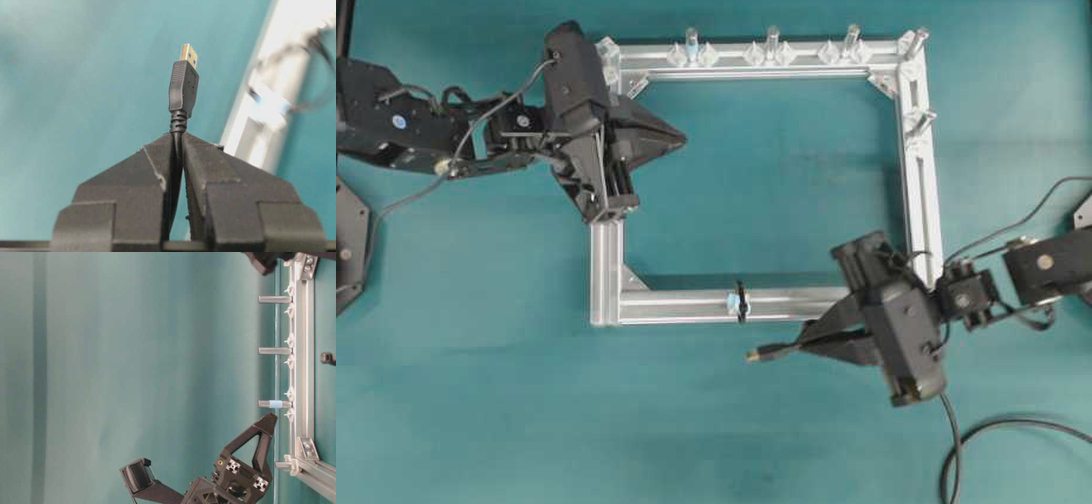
By my estimate, the spot at pixel 90,241 is 7 cm from the camera.
The camera's distance to the spot at pixel 310,233 comes out to 7 cm.
The spot at pixel 328,43 is at a depth of 28 cm.
The z-distance from the camera to the plug at 184,86 is 16 cm.
The spot at pixel 276,186 has a depth from the camera of 8 cm.
The plug at 184,86 lies at a distance from the spot at pixel 213,49 of about 11 cm.
From the spot at pixel 310,233 to the spot at pixel 328,43 it is 25 cm.
The camera's distance to the spot at pixel 213,49 comes out to 26 cm.
